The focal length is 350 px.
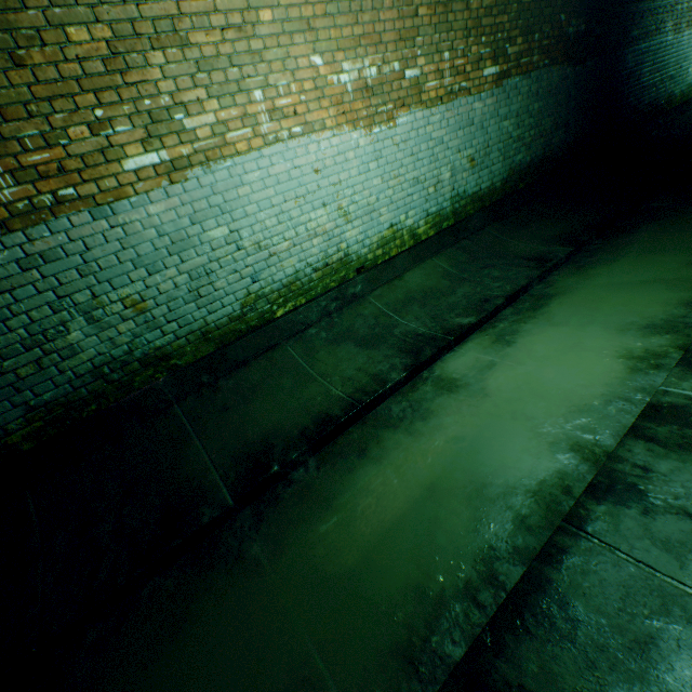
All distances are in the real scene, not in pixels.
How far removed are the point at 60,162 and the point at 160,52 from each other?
120 cm

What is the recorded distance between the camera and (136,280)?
3.14 metres

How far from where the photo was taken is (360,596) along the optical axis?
183 cm

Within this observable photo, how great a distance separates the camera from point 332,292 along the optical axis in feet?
13.9

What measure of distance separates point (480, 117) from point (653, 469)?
17.4 feet

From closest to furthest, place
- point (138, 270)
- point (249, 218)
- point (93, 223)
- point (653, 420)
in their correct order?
1. point (653, 420)
2. point (93, 223)
3. point (138, 270)
4. point (249, 218)

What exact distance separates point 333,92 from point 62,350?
371 centimetres

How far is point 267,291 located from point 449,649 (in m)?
3.33

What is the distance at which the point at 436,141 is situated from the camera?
4.78m

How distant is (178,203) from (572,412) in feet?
12.1

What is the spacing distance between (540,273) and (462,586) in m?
3.79

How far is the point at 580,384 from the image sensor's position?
104 inches

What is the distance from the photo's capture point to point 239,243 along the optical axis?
3584mm

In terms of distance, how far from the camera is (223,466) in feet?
9.38

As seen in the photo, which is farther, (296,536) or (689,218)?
(689,218)

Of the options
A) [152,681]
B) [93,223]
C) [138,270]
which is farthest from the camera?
[138,270]

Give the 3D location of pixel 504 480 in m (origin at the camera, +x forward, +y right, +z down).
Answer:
(2.15, 0.98, 0.84)

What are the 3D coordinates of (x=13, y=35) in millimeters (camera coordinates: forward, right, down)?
(2316, -2226, -2081)

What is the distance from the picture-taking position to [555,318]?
3.53 meters

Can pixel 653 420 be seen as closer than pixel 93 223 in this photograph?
Yes

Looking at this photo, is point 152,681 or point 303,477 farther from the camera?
point 303,477

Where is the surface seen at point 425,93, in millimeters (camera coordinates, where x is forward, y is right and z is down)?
(4484, 1030, -3272)

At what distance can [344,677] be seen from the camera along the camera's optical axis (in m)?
1.55
